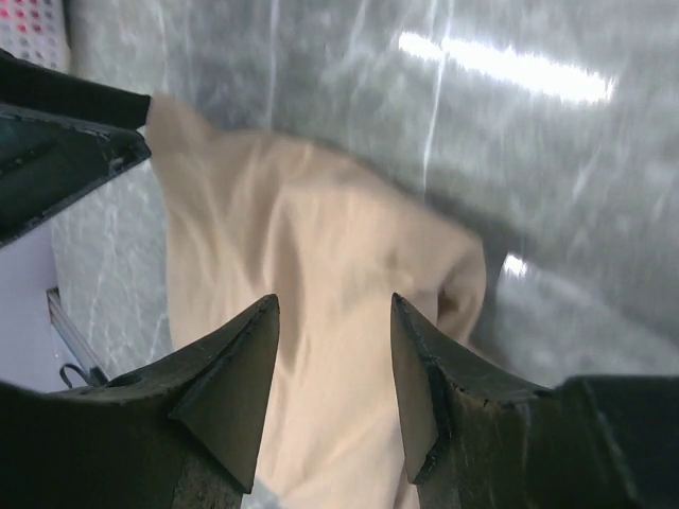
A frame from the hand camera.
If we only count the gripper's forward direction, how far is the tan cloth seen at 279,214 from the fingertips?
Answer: 7.4 cm along the approach axis.
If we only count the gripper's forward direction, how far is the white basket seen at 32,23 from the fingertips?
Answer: Roughly 31.1 cm ahead of the tips.
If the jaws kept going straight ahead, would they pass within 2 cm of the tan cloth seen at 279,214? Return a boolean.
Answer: False
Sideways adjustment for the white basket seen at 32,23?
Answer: Roughly 28.0 cm to the left for the white basket seen at 32,23.
